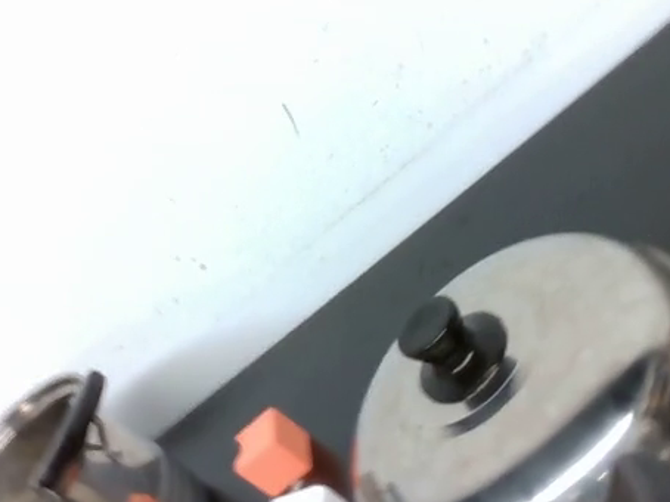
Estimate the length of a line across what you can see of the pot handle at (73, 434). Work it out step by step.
Actual size ≈ 7.7 cm
Endpoints: (46, 489), (103, 377)
Size in the image = √((103 - 46)² + (489 - 377)²) = 126 px
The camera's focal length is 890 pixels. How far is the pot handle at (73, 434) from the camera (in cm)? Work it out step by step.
Distance from the camera = focal length × actual size / size in the image = 890 × 7.7 / 126 = 54.4 cm
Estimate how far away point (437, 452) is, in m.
0.434
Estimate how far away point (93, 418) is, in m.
0.526
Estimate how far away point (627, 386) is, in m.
0.380
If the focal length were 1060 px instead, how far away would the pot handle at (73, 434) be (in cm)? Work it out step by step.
Distance from the camera = focal length × actual size / size in the image = 1060 × 7.7 / 126 = 64.8 cm
